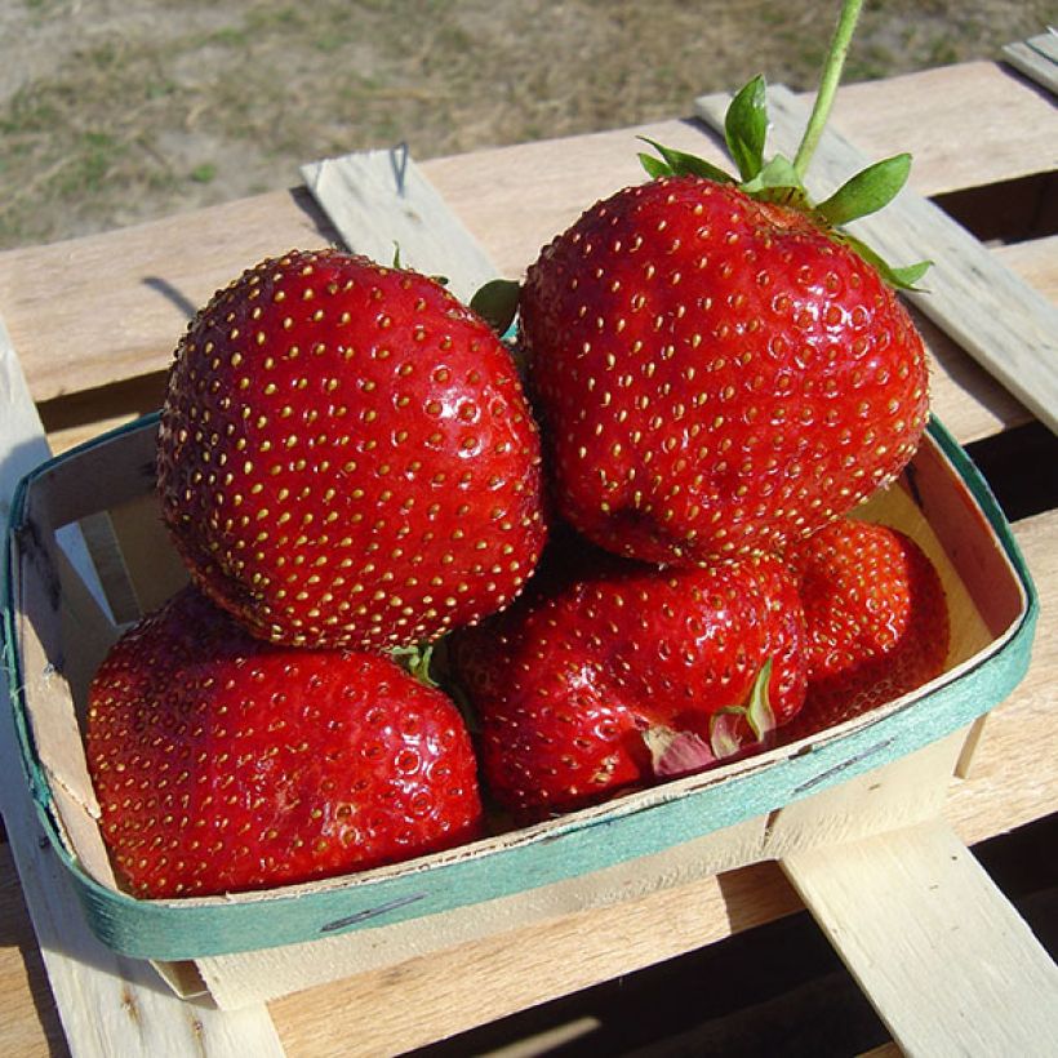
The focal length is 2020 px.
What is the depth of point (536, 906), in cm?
30.7
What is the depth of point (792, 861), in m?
0.327
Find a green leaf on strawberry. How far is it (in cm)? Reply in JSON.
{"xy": [747, 128], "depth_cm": 30.7}
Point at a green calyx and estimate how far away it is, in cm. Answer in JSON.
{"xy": [745, 712], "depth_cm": 30.4}
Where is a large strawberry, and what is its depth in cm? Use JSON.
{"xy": [720, 358], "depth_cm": 28.6}
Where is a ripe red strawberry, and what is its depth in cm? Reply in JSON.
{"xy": [347, 456], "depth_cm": 28.4}
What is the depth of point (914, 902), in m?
0.322
